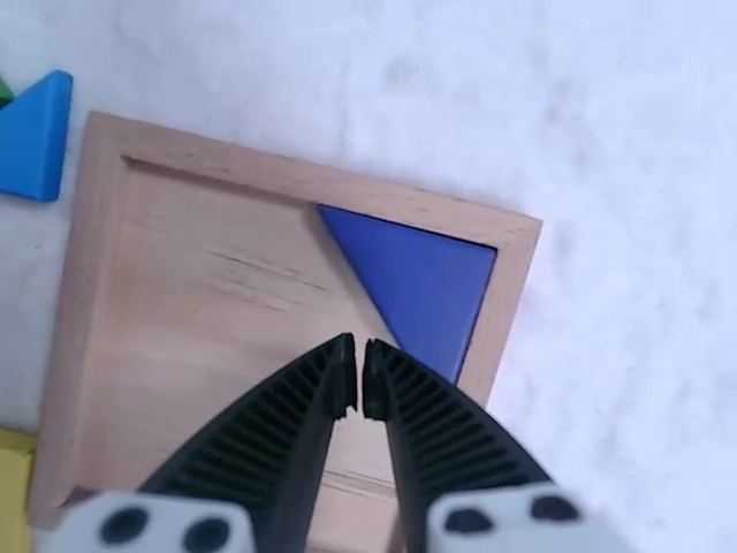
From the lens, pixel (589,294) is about 14.5 cm away.
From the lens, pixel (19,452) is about 14.9 cm away.
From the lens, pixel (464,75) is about 13.6 cm away.
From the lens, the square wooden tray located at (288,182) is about 13.5 cm away.
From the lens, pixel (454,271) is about 13.7 cm away.
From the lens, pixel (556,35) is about 13.4 cm away.
